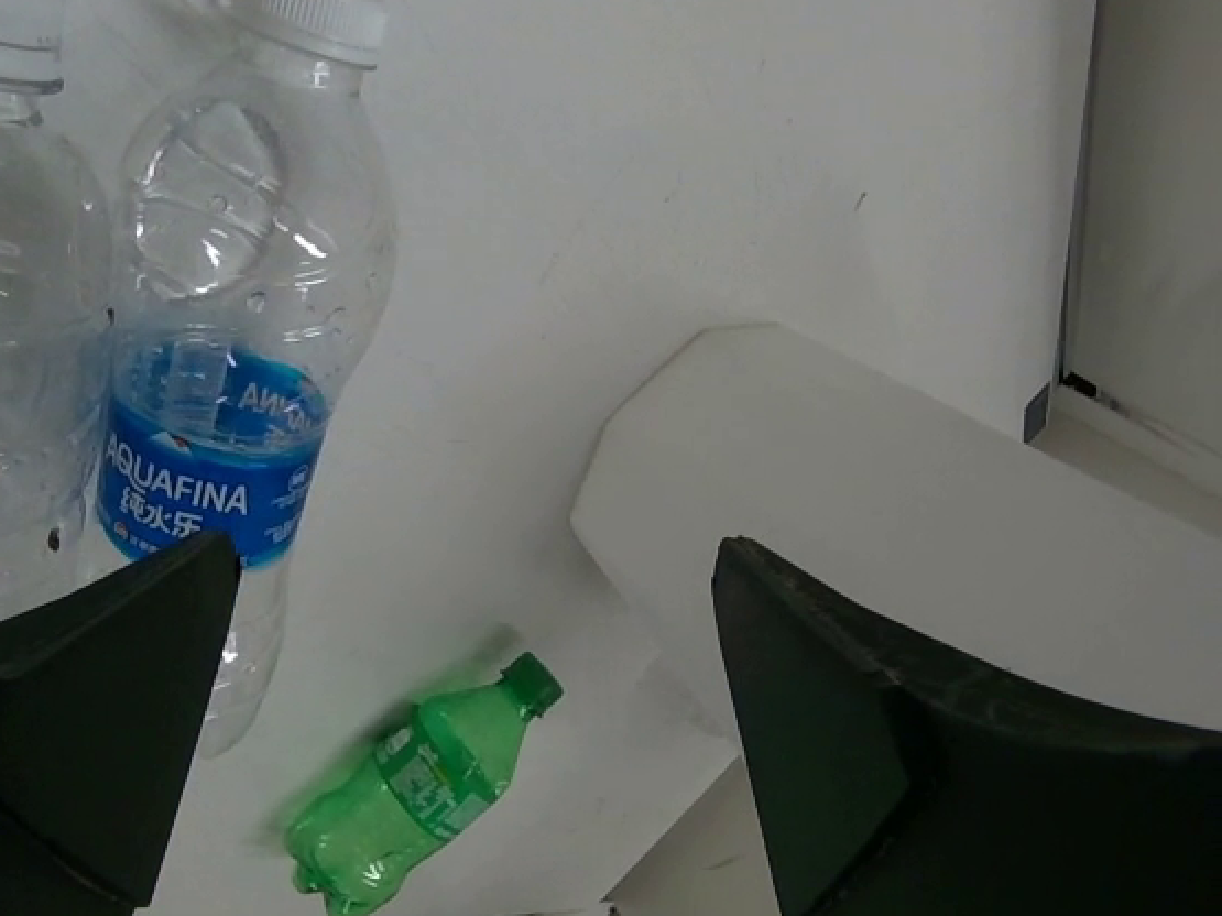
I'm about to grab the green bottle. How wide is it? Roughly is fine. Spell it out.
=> two inches
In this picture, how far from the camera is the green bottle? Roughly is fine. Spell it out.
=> seventeen inches
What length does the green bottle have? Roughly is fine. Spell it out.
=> six inches
